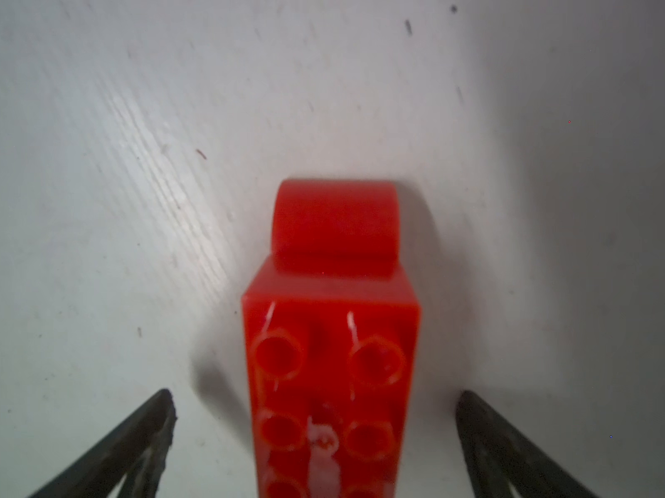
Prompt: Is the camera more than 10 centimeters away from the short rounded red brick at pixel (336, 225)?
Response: No

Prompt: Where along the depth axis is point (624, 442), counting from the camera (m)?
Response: 0.104 meters

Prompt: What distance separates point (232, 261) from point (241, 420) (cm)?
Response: 6.0 centimeters

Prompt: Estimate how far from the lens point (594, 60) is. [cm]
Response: 7.6 centimeters

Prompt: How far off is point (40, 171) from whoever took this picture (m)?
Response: 0.082 meters

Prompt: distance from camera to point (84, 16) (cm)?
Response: 7.2 centimeters

